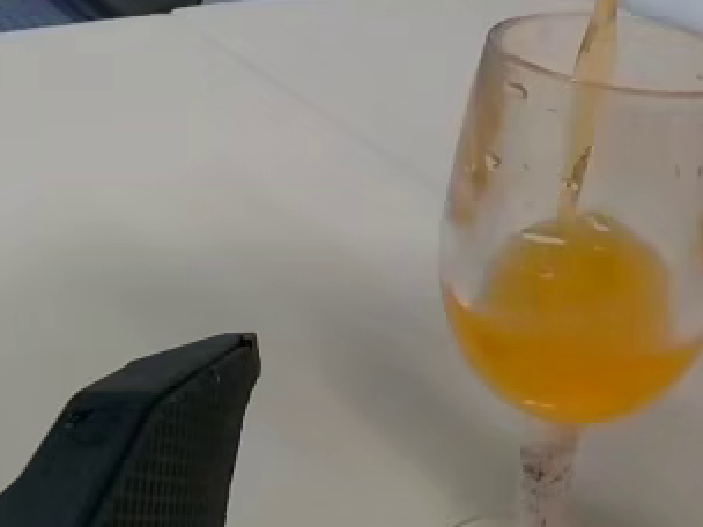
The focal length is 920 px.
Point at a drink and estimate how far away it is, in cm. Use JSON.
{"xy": [567, 333], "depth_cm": 20.0}
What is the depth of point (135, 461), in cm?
7.0
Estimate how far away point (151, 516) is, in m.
0.07
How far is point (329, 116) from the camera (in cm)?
57.8
